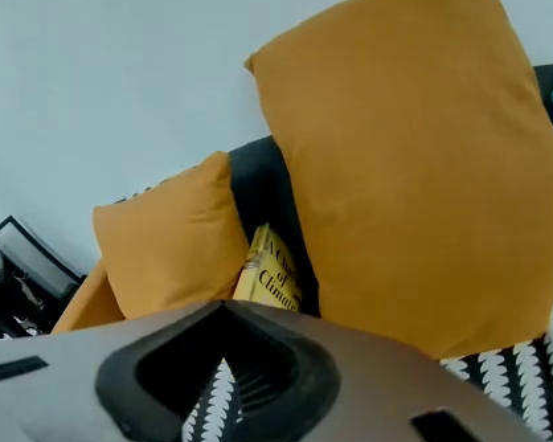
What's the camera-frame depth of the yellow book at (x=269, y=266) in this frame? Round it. Roughly 34 cm
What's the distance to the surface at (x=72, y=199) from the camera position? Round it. Roughly 54 cm
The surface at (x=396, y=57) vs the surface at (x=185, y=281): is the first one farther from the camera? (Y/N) N
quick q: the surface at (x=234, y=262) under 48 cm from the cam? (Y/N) Y
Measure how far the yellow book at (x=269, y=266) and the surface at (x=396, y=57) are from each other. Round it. Roughly 33 cm
